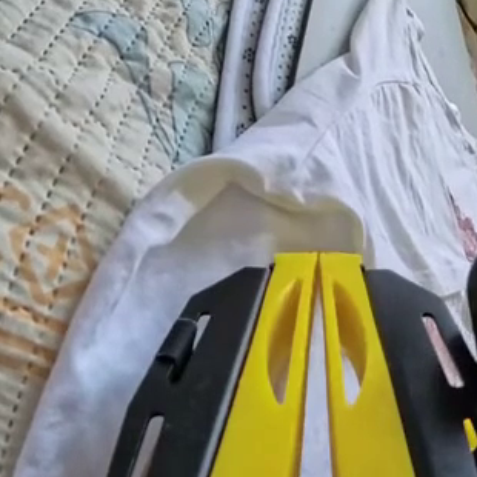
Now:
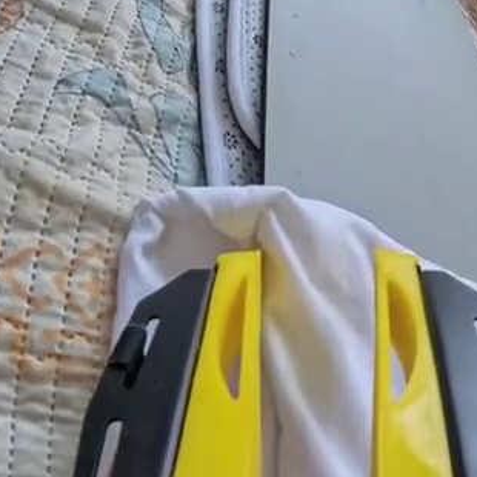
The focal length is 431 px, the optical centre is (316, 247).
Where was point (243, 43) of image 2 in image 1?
[277, 39]
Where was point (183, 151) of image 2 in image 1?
[191, 130]
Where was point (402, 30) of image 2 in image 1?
[422, 76]
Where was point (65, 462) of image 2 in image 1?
out of view
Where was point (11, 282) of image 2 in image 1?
out of view
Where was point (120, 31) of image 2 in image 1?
out of view
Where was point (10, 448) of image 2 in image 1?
out of view
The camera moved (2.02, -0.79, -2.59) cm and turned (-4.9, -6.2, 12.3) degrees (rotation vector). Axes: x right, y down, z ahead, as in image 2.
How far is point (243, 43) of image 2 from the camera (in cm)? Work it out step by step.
Same point in image 1: (277, 39)
Lens distortion: too large to triangulate
Depth by eye ~ 25.1 cm
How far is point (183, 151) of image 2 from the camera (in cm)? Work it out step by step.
Same point in image 1: (191, 130)
Lens distortion: too large to triangulate
Depth by eye ~ 21.4 cm
